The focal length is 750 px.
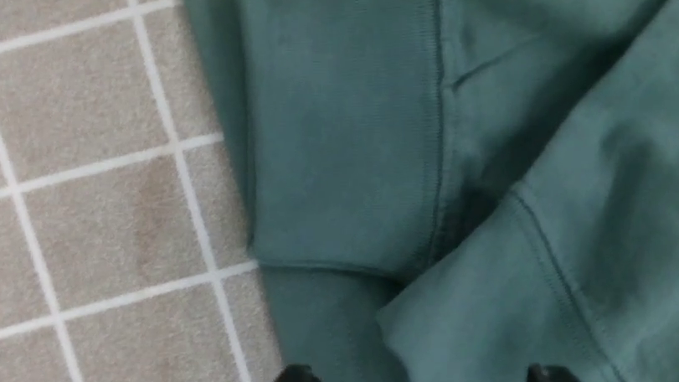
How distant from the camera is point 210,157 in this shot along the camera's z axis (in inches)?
9.23

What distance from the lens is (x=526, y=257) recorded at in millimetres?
234

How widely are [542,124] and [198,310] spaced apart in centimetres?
12.2

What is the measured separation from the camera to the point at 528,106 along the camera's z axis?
9.29 inches

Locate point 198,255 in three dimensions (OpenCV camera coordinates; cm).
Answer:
(-4.3, 2.0, 23.6)

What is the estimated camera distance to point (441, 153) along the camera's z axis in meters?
0.235

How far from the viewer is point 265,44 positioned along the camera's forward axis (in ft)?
0.764

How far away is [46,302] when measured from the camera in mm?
236

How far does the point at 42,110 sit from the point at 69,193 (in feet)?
0.083

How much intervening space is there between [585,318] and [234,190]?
0.118 meters

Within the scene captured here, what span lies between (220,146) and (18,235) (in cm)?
6.5

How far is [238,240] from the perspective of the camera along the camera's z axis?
0.236m

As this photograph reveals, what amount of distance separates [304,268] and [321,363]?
1.20 inches

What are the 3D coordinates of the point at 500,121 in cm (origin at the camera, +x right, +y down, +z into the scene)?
(5.1, -2.2, 23.6)

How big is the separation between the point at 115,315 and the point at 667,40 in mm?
188

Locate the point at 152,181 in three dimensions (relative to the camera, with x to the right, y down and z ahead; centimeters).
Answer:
(-5.6, -0.3, 23.5)

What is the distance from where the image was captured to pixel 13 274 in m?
0.236

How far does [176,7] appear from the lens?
23.3cm
